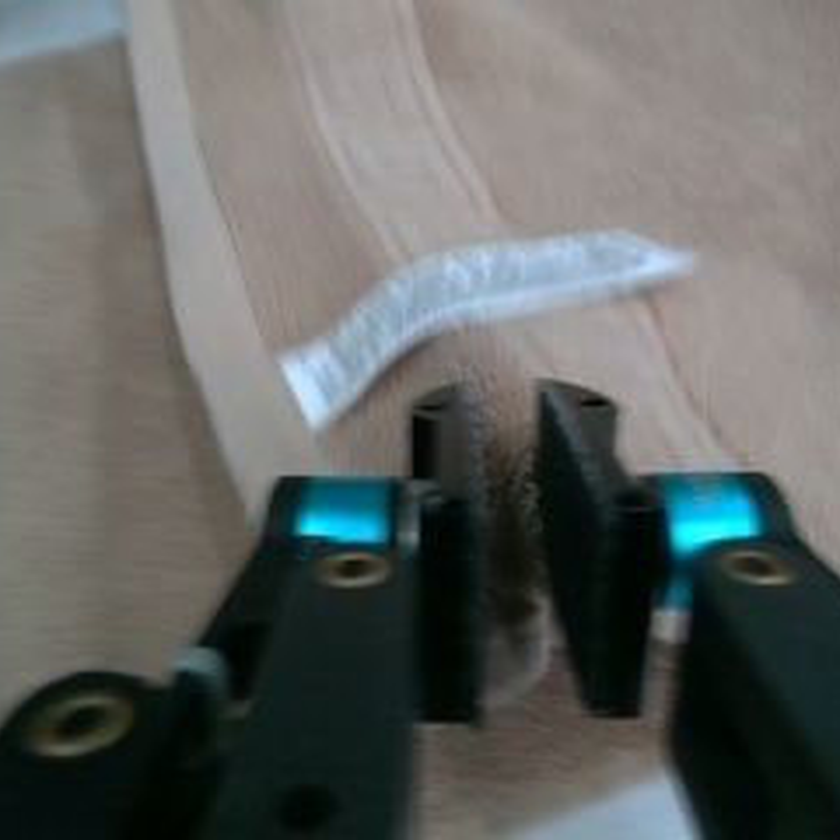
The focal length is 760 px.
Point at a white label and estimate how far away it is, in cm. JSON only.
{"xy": [481, 285], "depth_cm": 17.0}
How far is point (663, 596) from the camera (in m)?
0.079
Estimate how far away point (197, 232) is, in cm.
19.4
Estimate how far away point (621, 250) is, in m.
0.182
